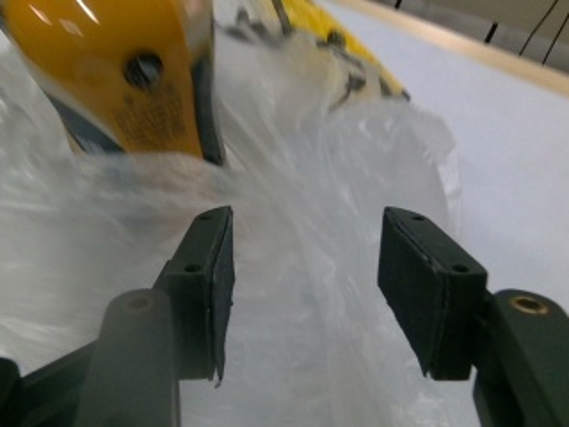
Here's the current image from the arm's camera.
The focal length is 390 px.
Tell me how far into the scene the spot at pixel [205, 274] sits, measured from the camera. Reply in plain English.
Around 7.2 cm.
What distance is the spot at pixel [457, 120] from the camera at? Reply in plain English.
Close to 26.9 cm.
What distance separates the spot at pixel [217, 221] from the camera? Reply in plain English.
Roughly 9.4 cm from the viewpoint.
Along the viewing direction, how far away is the spot at pixel [438, 314]? Reply in plain English.
It's roughly 7.4 cm from the lens.
How far away from the viewer does the spot at pixel [288, 374] sit? Reply in plain English.
It's about 16.4 cm away.
Which is further off, the spot at pixel [75, 337] or the spot at pixel [518, 146]? Reply in plain English.
It's the spot at pixel [518, 146].
